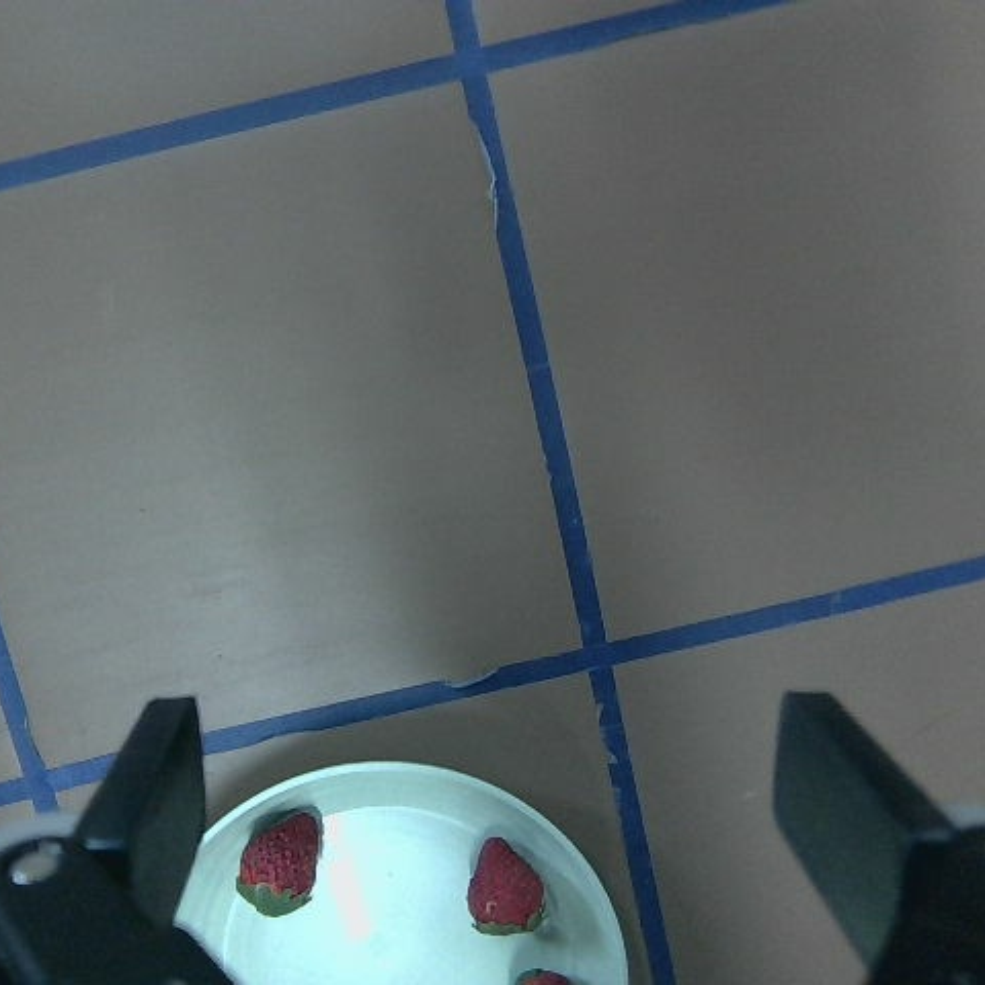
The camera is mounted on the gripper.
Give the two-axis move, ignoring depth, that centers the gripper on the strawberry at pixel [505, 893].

Go 1.8 cm right and 16.0 cm down.

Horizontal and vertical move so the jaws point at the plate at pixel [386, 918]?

It needs 2.9 cm left and 18.8 cm down.

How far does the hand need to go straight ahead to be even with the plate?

Close to 20.8 cm.

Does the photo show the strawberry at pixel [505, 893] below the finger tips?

Yes.

